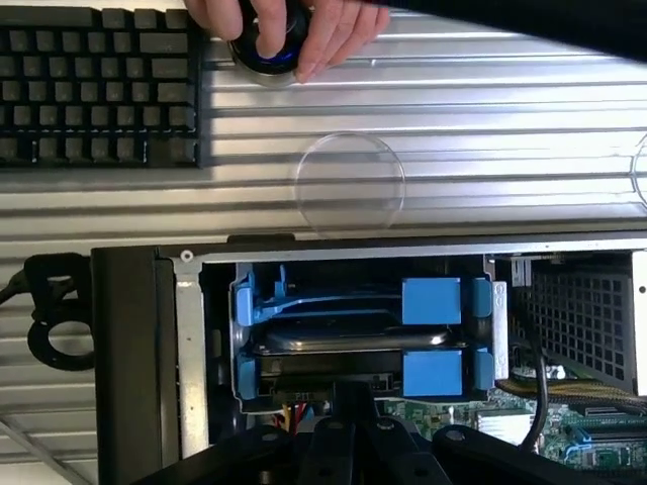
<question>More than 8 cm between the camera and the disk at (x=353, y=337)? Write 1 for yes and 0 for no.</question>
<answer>1</answer>
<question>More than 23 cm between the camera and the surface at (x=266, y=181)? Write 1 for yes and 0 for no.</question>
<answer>1</answer>
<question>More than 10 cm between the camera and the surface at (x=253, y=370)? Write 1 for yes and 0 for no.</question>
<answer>1</answer>
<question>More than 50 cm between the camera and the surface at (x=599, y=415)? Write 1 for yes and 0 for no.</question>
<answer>0</answer>
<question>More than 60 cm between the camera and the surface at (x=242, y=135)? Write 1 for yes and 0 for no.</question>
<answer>0</answer>
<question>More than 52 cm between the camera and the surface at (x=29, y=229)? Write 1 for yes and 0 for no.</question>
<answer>0</answer>
